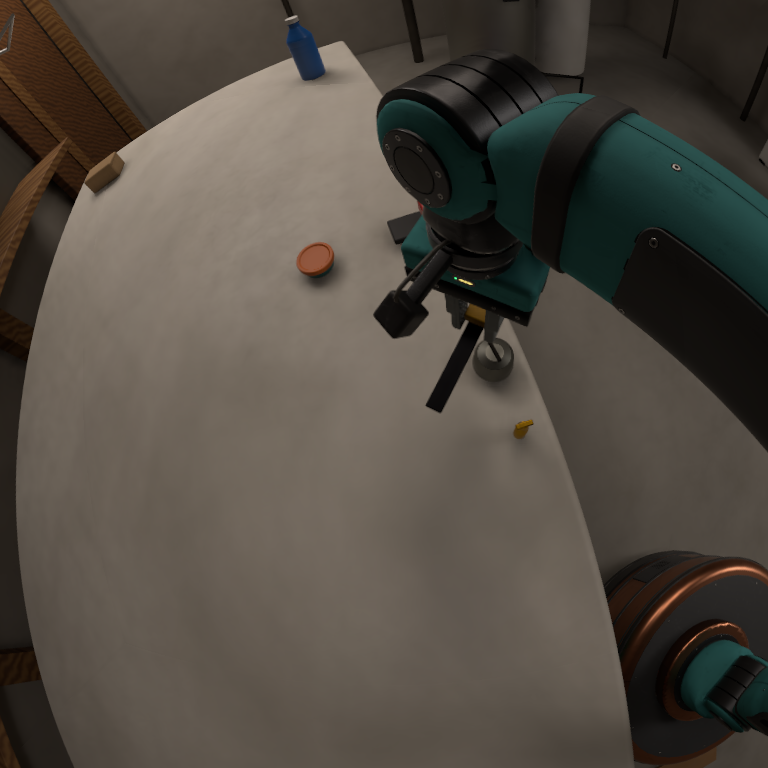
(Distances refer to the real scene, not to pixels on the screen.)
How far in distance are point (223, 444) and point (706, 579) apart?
3.477ft

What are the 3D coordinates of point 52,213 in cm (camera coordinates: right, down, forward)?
(-173.6, -89.3, 133.2)

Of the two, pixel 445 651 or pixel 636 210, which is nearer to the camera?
pixel 636 210

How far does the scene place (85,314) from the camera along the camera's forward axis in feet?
2.46

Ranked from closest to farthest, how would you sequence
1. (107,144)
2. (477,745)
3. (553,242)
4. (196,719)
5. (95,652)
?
(553,242) < (477,745) < (196,719) < (95,652) < (107,144)

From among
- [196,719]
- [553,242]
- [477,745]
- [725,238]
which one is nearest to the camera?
[725,238]

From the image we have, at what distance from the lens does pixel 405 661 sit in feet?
1.29

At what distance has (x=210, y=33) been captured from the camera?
188.8 cm

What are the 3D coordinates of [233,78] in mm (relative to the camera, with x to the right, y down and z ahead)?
(-1274, -2586, 2346)

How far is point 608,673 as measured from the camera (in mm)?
328

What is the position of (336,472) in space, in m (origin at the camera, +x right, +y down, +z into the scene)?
(-0.063, 0.117, 0.494)

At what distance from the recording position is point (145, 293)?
706 mm

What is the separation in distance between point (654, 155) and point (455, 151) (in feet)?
0.27

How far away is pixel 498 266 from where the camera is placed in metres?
0.25

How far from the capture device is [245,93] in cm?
97.2

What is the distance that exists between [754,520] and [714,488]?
0.853 feet

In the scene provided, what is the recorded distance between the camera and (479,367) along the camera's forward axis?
47.2 centimetres

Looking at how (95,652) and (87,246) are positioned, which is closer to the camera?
(95,652)

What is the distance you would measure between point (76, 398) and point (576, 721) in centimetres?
107.2

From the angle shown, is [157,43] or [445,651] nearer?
[445,651]

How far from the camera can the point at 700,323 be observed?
0.10 metres

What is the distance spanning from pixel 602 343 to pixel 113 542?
155.3 cm

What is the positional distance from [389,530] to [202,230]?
0.71 meters
